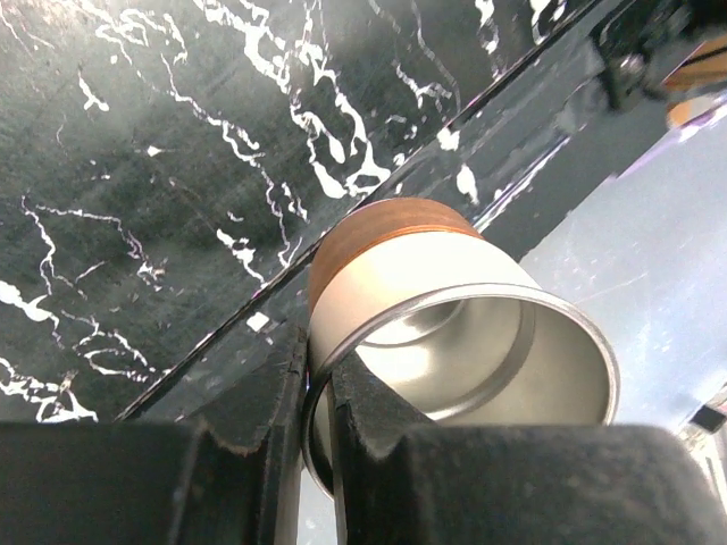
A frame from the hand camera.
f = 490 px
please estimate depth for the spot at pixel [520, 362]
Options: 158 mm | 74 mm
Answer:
158 mm
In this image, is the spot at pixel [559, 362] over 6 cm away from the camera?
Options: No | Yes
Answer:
Yes
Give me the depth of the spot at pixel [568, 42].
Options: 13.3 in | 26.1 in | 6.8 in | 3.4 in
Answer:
13.3 in
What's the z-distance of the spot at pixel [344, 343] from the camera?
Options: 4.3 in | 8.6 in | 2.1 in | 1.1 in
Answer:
4.3 in
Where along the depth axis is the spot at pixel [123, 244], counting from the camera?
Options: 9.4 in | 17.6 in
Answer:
9.4 in
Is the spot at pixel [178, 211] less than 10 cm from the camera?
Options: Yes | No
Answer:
No
